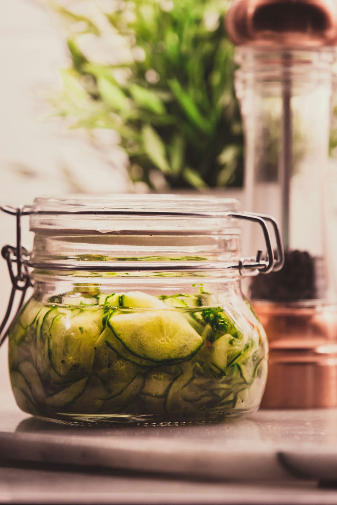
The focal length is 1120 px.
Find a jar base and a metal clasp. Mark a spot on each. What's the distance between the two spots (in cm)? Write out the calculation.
Jar base: pixel (144, 417), depth ≈ 50.3 cm
Metal clasp: pixel (270, 255), depth ≈ 53.2 cm
Offset across the image ≈ 9.4 cm
Depth offset = 53.2 − 50.3 = 2.9 cm
Total distance = √(offset across the image² + depth offset²) = √(9.4² + 2.9²) = 9.8 cm
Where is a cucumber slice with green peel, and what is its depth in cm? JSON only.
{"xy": [156, 335], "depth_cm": 48.9}
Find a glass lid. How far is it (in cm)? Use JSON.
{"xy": [135, 204], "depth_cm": 51.8}
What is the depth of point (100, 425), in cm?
51.4
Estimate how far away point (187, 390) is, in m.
0.50
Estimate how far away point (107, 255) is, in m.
0.52
